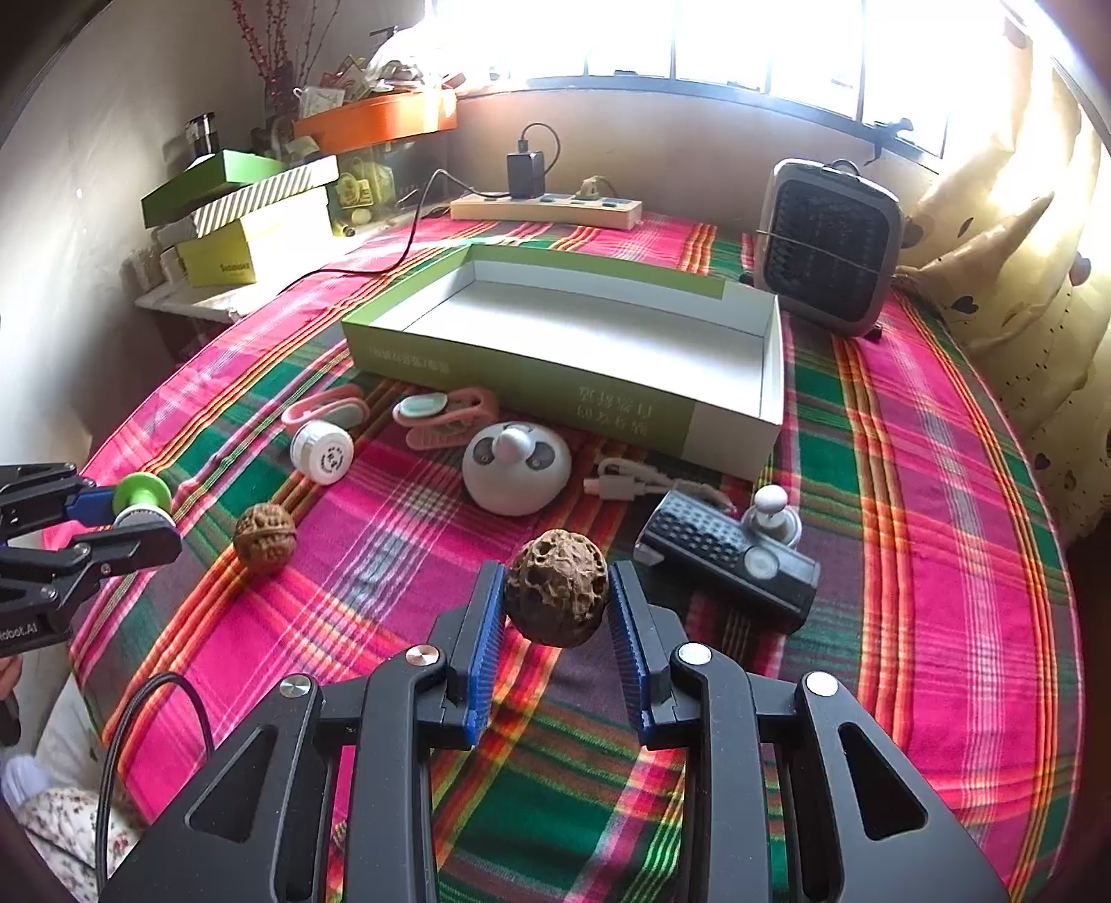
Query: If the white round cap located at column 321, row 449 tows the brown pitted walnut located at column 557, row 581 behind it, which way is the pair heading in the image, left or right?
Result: left
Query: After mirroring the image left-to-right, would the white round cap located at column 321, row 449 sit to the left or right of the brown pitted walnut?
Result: right
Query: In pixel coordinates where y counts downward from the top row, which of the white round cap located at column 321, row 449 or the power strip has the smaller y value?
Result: the power strip
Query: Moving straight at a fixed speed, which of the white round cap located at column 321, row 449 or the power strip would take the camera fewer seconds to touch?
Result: the white round cap
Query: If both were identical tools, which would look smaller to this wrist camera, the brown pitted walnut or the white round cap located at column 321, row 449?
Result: the white round cap
